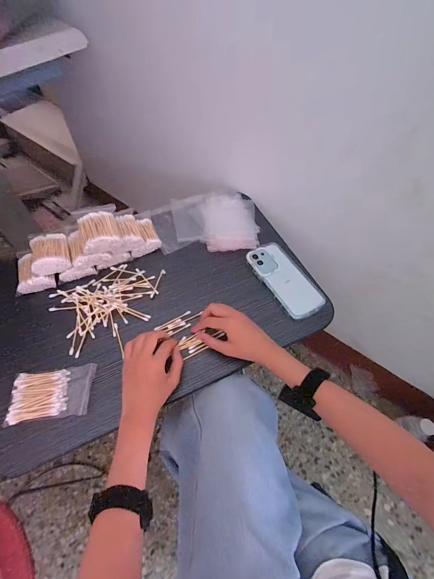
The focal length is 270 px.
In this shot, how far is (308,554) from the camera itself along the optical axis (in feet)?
1.203

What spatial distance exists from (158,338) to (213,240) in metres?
0.247

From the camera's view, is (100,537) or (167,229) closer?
(100,537)

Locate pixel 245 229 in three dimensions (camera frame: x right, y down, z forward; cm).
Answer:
(5.9, -12.8, 58.1)

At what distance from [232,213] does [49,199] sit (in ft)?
3.574

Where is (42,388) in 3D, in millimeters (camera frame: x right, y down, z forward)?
(-264, 149, 414)

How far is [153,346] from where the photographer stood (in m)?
0.412

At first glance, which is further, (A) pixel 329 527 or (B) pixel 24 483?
(B) pixel 24 483

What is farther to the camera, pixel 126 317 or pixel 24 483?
pixel 24 483

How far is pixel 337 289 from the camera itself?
72.9 cm

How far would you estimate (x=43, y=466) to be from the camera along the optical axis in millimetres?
771

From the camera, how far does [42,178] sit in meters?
1.303

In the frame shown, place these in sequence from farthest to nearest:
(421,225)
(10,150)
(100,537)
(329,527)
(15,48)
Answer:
(10,150)
(15,48)
(421,225)
(329,527)
(100,537)

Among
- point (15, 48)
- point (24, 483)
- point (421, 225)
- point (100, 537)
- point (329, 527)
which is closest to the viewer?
point (100, 537)

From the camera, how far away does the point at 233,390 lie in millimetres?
434

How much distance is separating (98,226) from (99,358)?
0.740 feet

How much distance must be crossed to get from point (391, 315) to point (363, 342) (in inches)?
5.24

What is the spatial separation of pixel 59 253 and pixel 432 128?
0.631 metres

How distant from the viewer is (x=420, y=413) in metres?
0.756

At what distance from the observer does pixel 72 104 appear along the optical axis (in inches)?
36.30

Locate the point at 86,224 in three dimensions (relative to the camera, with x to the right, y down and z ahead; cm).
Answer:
(-23.0, -11.5, 48.4)

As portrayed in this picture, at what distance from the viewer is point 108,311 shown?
1.603 ft

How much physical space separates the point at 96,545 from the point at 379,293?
67.0cm
